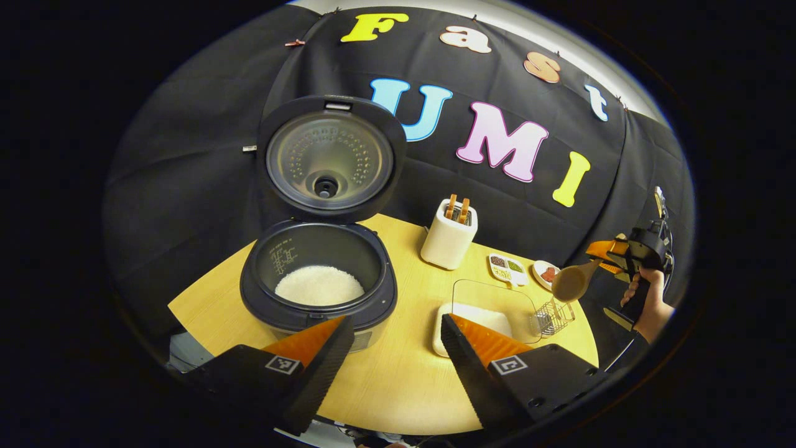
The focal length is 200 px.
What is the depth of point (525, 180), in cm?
68.6
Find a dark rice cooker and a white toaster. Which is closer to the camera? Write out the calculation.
Dark rice cooker: pixel (318, 298), depth ≈ 32.5 cm
White toaster: pixel (449, 233), depth ≈ 51.9 cm
Depths: 32.5 < 51.9
Closer to the camera: dark rice cooker
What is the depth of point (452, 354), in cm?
10.3
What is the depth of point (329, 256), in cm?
39.5
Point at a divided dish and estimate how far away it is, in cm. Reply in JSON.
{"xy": [508, 266], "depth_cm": 64.6}
